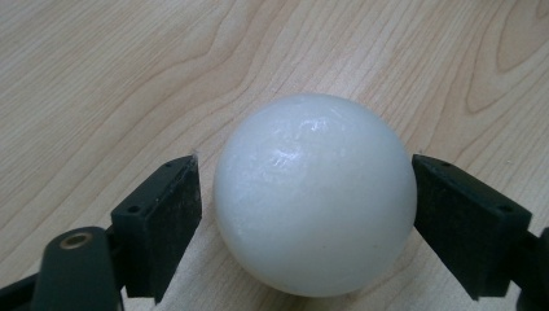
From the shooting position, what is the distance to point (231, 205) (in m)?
0.08

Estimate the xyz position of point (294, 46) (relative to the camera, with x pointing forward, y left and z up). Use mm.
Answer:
(138, -10, 54)

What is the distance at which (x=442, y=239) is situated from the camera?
0.08 m

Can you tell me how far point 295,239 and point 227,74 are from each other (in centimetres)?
8.9

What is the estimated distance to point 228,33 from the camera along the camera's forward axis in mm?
141

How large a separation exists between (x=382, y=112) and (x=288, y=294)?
88mm

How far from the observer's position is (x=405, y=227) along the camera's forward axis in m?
0.08

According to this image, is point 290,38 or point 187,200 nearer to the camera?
point 187,200

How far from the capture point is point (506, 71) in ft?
0.43

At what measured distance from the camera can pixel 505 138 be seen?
0.403 feet

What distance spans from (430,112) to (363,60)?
0.129 ft

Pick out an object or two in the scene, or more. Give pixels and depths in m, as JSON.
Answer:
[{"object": "white ball", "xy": [315, 195], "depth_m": 0.069}]

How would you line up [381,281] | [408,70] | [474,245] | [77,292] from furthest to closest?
[408,70]
[381,281]
[474,245]
[77,292]

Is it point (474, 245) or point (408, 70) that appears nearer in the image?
point (474, 245)

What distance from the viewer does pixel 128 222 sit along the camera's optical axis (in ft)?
0.21

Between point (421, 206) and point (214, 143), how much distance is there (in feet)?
0.28

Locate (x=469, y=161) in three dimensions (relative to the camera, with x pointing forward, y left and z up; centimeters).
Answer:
(12.1, -8.4, -0.2)

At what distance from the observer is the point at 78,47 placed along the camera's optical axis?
0.464 ft
